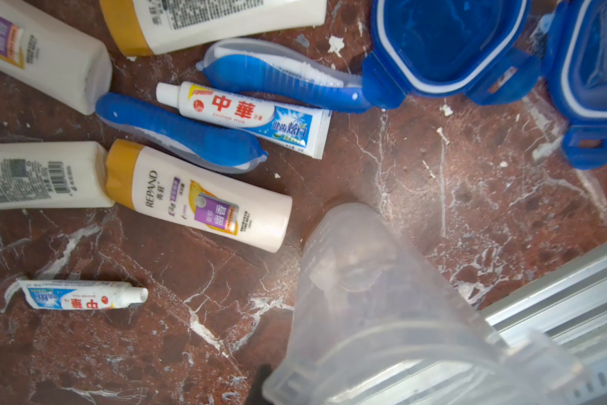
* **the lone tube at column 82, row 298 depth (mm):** 203
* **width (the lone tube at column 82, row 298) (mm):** 22
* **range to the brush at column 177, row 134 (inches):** 6.4
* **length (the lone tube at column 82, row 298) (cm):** 10.4
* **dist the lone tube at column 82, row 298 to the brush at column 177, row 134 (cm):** 14.5
